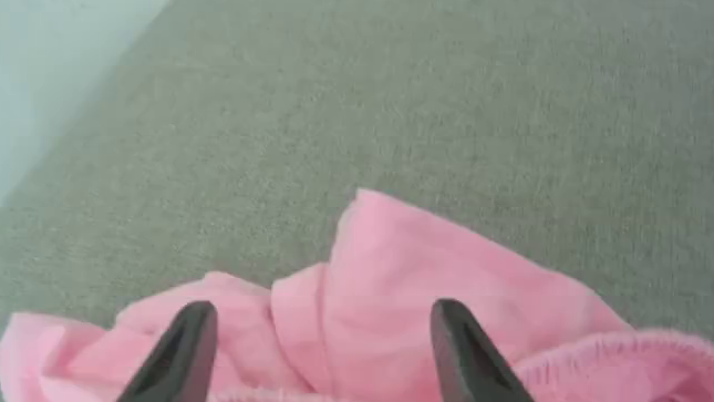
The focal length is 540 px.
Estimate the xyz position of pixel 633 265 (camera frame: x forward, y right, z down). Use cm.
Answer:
(22.6, 11.4, 2.7)

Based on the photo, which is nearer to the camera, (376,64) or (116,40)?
(376,64)

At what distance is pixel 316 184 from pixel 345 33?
141mm

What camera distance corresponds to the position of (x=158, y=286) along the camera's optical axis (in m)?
0.26

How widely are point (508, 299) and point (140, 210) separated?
0.677ft

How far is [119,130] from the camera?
1.196ft

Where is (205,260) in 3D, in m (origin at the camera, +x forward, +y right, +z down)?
(0.264, -0.075, 0.029)

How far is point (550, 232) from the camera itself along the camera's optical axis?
240 millimetres

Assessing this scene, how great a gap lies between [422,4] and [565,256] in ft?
0.73

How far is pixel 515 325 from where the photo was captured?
7.59 inches

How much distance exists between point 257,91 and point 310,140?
6.9 centimetres

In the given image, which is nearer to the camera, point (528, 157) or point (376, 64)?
point (528, 157)

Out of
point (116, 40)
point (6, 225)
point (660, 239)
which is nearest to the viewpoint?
point (660, 239)

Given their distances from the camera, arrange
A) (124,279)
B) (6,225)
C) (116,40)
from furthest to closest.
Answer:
(116,40) → (6,225) → (124,279)

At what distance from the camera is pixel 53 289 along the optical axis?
0.28 meters

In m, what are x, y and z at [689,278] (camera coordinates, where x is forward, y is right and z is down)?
(0.219, 0.134, 0.031)

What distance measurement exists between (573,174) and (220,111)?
0.695 ft

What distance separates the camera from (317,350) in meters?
0.20

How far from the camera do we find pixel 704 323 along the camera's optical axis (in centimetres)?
20.7

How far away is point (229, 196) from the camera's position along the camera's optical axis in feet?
0.95

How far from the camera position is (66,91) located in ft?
1.51

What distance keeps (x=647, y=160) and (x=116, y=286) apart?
0.27m
